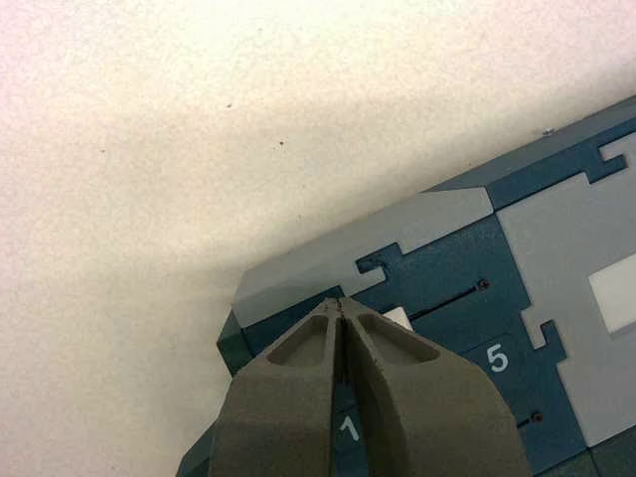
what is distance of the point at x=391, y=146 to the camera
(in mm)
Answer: ~239 millimetres
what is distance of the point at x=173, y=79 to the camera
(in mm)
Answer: ~225 millimetres
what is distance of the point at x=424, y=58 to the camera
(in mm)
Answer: ~237 millimetres
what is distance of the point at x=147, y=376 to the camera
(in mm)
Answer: ~233 millimetres
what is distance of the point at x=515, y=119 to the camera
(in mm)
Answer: ~245 millimetres
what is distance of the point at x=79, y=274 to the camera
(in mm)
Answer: ~226 millimetres
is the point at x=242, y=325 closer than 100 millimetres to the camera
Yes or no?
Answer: no
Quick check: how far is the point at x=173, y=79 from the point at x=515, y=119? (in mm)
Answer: ~189 millimetres
